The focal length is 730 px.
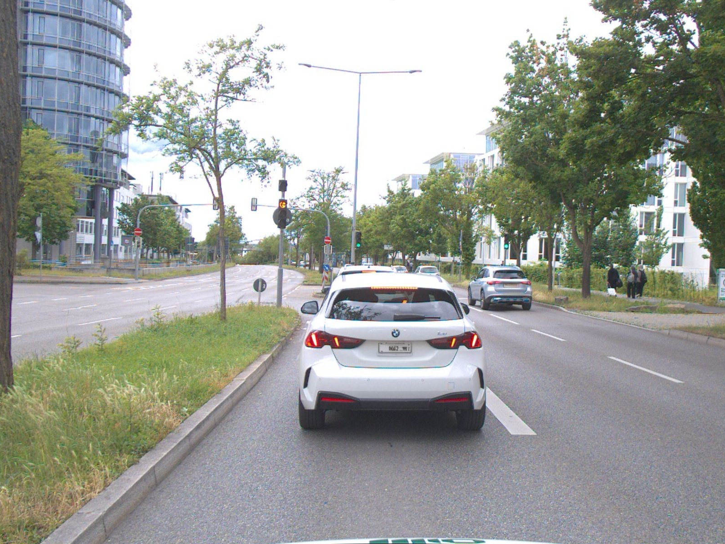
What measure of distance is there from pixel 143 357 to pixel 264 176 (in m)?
6.14

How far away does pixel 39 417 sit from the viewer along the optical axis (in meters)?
5.33

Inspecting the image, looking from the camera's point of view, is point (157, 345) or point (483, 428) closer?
point (483, 428)

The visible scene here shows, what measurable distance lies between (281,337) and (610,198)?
70.1ft

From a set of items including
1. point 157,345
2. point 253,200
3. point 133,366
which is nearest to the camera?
point 133,366

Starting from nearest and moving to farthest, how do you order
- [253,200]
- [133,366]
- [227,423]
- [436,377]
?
[436,377] → [227,423] → [133,366] → [253,200]

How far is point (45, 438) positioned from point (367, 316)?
8.91 feet

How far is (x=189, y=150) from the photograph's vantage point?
15.3 metres

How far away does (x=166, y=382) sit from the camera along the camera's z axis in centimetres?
756

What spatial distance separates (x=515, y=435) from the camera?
6.83 meters

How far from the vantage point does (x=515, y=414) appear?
7.88 metres

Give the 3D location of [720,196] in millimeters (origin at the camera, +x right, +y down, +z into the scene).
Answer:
(15140, -3066, 30392)

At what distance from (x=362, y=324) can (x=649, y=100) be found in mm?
15889

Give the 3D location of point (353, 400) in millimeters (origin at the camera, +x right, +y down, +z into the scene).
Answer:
(-79, 1067, 6409)

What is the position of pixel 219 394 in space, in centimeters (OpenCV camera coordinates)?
(-156, 129, 812)

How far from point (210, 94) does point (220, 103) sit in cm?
48

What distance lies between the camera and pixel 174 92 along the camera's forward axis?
1592 cm

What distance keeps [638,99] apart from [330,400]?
16.3m

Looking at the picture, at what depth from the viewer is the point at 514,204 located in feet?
133

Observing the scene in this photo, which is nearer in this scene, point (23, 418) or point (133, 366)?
point (23, 418)

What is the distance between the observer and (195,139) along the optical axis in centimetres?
1547

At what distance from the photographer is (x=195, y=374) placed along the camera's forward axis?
29.9 feet

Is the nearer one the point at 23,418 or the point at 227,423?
the point at 23,418
